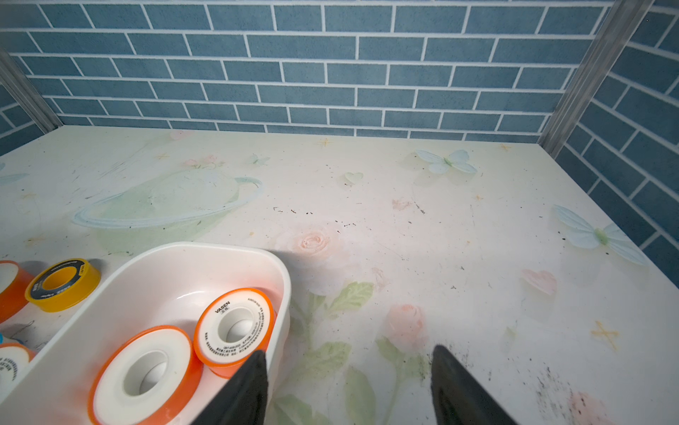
Which should a helper touch first if told to work through the objects from left to right in this photo, the yellow spool at pixel (69,281) or the white-faced orange spool at pixel (234,328)?
A: the yellow spool B: the white-faced orange spool
Answer:
A: the yellow spool
If we cropped this photo down to only its left half, would the white-faced orange spool at pixel (234,328) still be in it?
A: yes B: no
Answer:
A: yes
A person stands in front of the camera, facing it. Which of their hands, right or left, is nearer to the yellow spool at pixel (69,281)?
A: left B: right
Answer:
B: right
